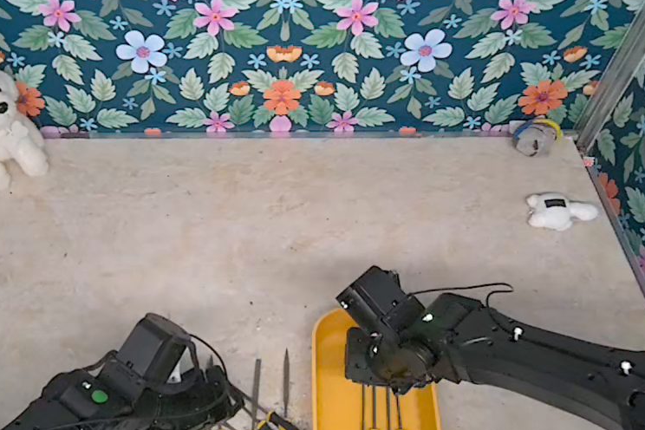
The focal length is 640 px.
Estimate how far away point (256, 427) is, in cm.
86.8
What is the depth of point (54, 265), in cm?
105.8
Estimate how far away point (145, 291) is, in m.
1.02
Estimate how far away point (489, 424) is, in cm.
88.5
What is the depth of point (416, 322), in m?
0.65
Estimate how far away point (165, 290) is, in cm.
101.5
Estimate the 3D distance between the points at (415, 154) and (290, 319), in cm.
43.9
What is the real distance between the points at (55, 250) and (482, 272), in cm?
70.9
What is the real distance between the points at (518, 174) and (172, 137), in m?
0.66
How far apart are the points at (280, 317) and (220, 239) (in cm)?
17.9
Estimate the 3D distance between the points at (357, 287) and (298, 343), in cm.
28.2
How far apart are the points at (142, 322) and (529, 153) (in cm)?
84.4
